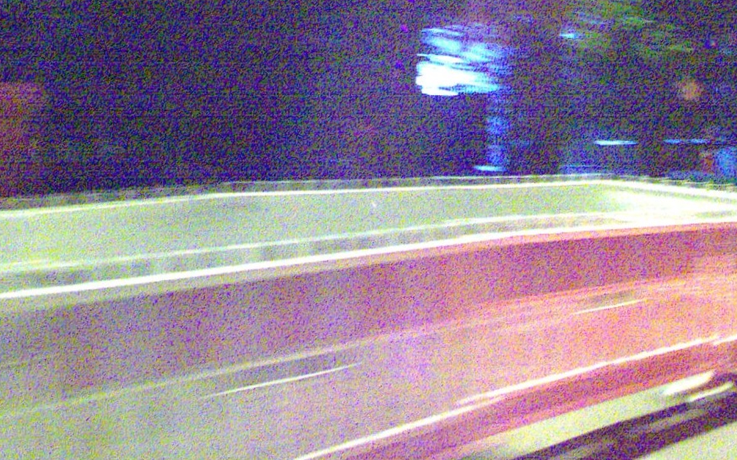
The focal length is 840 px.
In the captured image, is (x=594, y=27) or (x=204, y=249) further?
(x=594, y=27)

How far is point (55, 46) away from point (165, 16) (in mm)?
1487

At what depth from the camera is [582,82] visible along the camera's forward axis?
1156 centimetres

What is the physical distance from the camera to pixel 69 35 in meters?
8.79

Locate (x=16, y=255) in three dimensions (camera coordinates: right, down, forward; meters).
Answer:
(-1.90, 0.13, 4.60)

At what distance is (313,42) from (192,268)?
2.40 metres

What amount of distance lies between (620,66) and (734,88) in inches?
228

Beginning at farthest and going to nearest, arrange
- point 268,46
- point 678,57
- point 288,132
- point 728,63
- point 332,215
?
1. point 728,63
2. point 678,57
3. point 288,132
4. point 268,46
5. point 332,215

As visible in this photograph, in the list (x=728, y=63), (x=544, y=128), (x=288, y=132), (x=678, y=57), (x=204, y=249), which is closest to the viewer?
(x=204, y=249)

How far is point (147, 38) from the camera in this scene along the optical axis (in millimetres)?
7715

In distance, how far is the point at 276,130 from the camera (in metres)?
8.69

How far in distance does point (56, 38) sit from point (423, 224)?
482cm

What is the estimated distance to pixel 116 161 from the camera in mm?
22921

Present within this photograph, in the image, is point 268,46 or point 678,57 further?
point 678,57

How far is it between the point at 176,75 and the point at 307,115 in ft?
4.50

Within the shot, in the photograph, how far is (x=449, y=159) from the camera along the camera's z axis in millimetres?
26056

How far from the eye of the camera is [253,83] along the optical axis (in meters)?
8.06

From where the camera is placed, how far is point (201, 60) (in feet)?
26.7

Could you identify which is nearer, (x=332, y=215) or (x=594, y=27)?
(x=332, y=215)

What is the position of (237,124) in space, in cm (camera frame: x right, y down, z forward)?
(-135, -105, 859)

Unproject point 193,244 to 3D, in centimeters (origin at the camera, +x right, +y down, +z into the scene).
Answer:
(-108, 8, 523)

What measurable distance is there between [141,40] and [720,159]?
70.7 feet

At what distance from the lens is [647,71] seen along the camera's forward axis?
1081 cm
